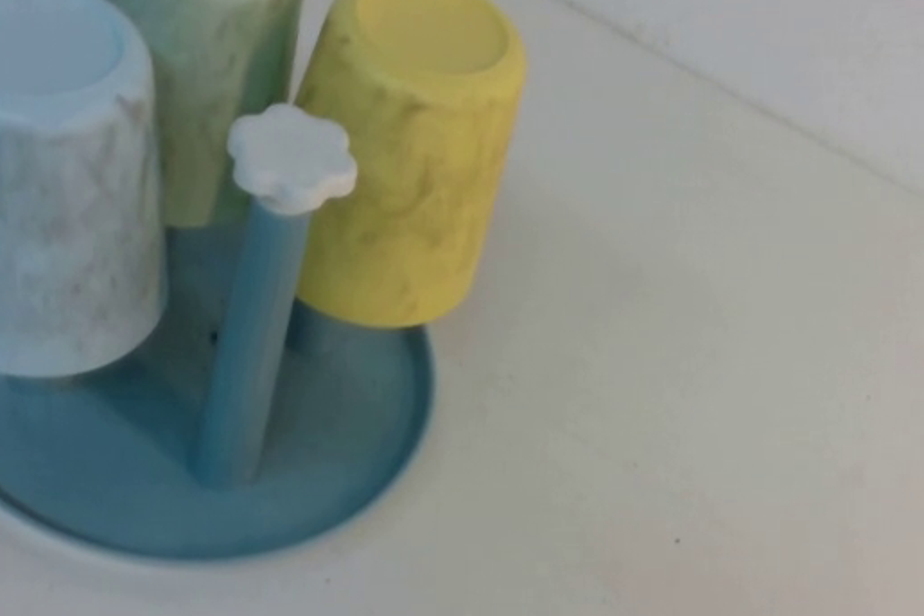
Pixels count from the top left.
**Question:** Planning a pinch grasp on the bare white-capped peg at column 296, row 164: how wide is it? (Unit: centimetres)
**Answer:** Approximately 3.1 centimeters.

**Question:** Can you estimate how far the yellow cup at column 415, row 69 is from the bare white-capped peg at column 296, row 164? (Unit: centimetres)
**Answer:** Approximately 5.4 centimeters.

